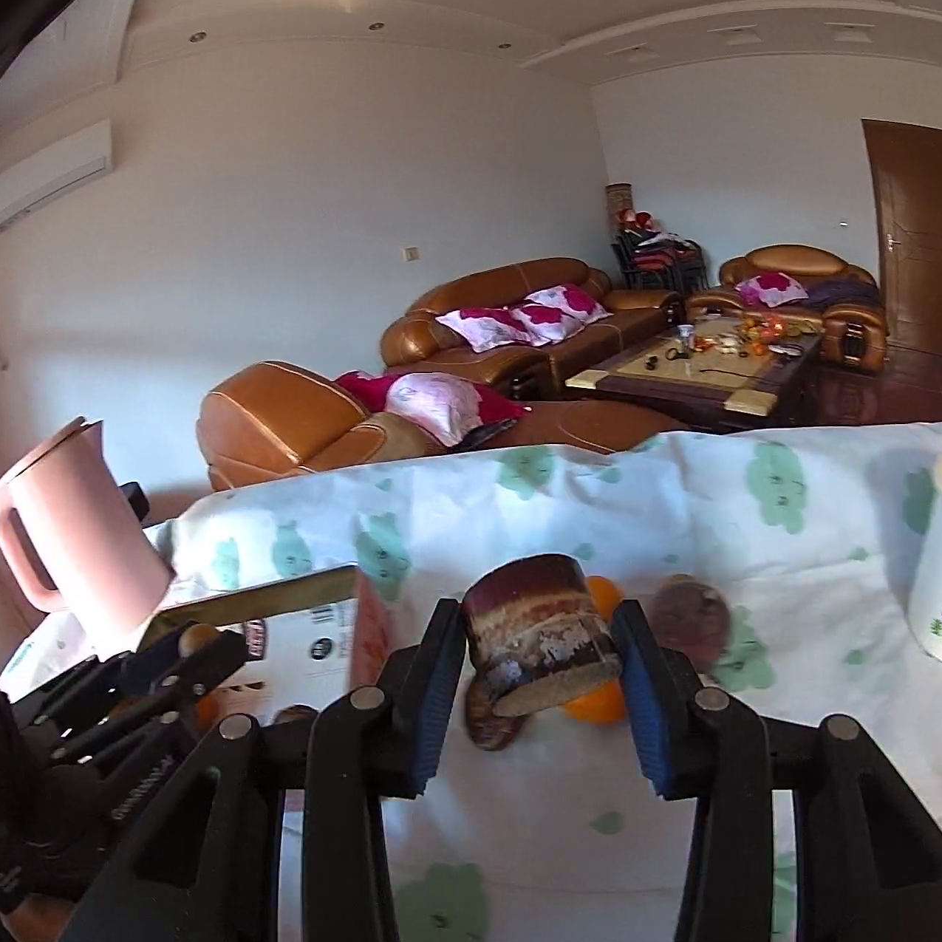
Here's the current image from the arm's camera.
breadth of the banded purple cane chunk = 3 centimetres
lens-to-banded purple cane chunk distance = 11 centimetres
